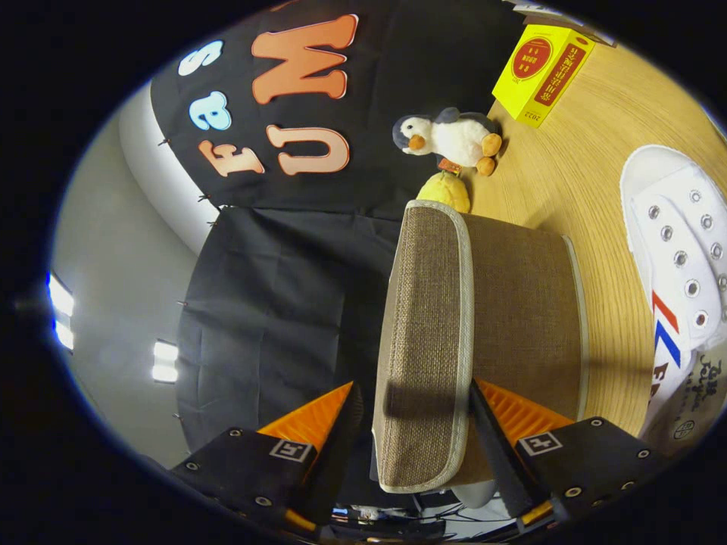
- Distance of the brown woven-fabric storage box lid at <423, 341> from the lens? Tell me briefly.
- In camera coordinates, the brown woven-fabric storage box lid at <423, 341> has a depth of 135mm.
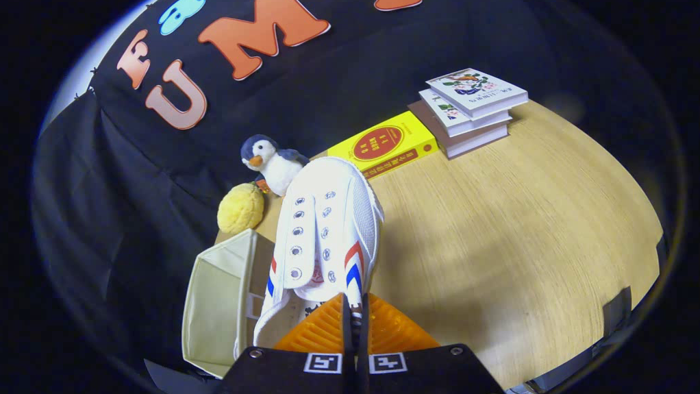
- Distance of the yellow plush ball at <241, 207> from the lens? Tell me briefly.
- In camera coordinates, the yellow plush ball at <241, 207> has a depth of 582mm.
